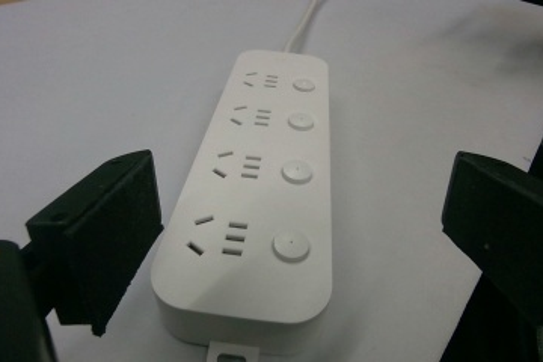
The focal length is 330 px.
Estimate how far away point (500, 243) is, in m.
0.077
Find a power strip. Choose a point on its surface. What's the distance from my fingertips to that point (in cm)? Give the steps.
Where the fingertips would meet: at (306, 187), depth ≈ 11.2 cm
Power strip: at (243, 281), depth ≈ 12.1 cm
Forward = object depth − fingertip depth = 12.1 − 11.2 = 0.9 cm
Right of the fingertips ≈ -2.2 cm
Down from the fingertips ≈ 3.5 cm
Straight-line distance = √(forward² + right² + down²) = √(0.9² + (-2.2)² + 3.5²) = 4.2 cm
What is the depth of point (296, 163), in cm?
16.7
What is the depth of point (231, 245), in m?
0.131
